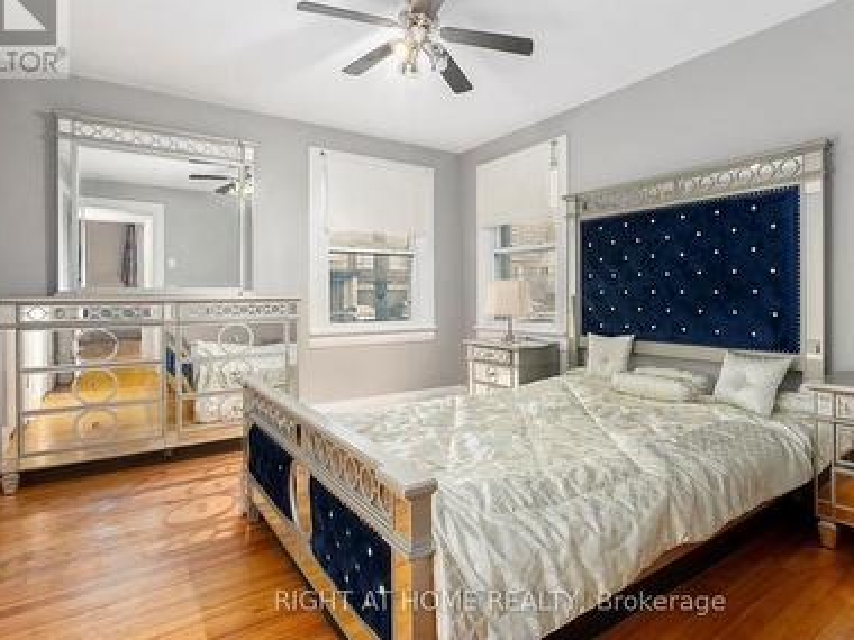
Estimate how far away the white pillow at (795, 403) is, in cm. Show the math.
Endpoints: (776, 402), (813, 402)
Physical size ≈ 19.8 cm
Apparent size = 813 - 776 = 37 px
Focal length ≈ 510 px
Depth = focal length × physical size / apparent size = 510 × 19.8 / 37 = 272.9 cm
